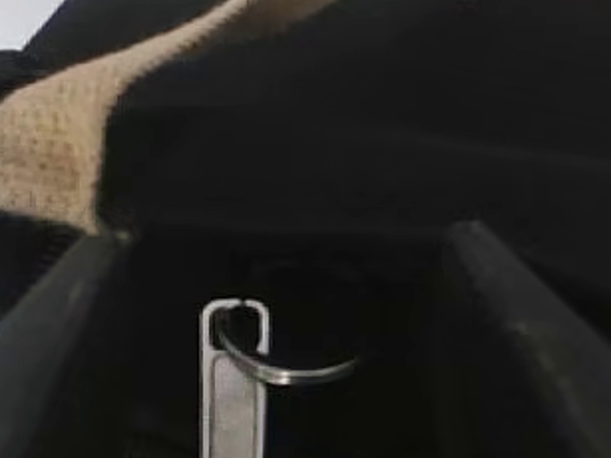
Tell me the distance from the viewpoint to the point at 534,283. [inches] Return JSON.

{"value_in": 4.1}

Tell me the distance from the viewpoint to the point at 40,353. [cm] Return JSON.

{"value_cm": 9.1}

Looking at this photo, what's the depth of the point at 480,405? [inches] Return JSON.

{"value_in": 4.1}

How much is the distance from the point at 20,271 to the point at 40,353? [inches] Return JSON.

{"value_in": 1.9}

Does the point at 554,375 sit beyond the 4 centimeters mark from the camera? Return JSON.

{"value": true}

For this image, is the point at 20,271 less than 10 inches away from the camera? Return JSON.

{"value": true}

